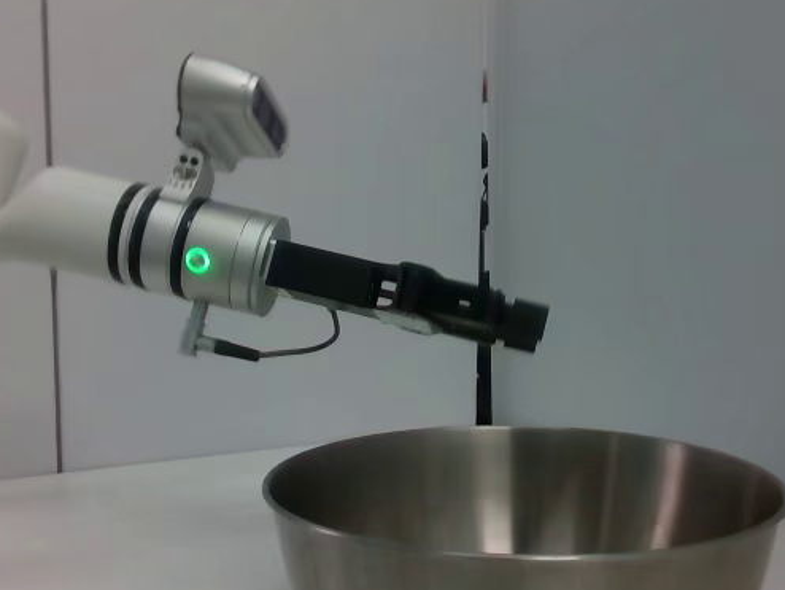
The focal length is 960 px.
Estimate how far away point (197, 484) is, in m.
0.788
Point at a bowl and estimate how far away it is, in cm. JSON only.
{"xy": [469, 563], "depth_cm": 31.7}
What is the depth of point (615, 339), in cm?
84.9
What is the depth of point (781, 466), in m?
0.700
